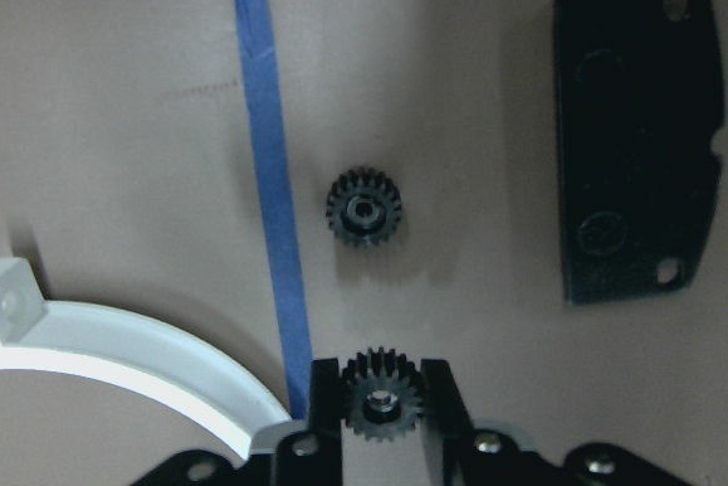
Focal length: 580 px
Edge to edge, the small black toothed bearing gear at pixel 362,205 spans 2.2 cm.
